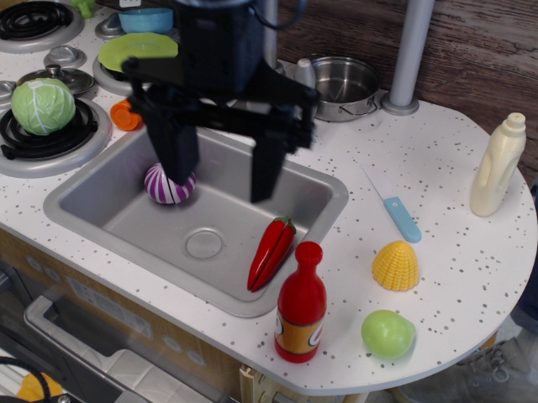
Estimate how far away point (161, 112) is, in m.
0.261
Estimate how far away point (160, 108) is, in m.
0.261
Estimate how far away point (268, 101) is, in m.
0.242
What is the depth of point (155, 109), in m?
0.259
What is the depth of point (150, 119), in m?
0.263
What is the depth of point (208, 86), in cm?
24.3
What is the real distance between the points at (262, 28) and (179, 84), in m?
0.052
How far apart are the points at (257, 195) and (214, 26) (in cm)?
9.5
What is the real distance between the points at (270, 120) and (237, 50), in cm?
4.0
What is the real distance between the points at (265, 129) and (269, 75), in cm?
2.9
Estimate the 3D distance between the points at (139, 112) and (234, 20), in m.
0.085
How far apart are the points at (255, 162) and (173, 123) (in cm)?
4.7
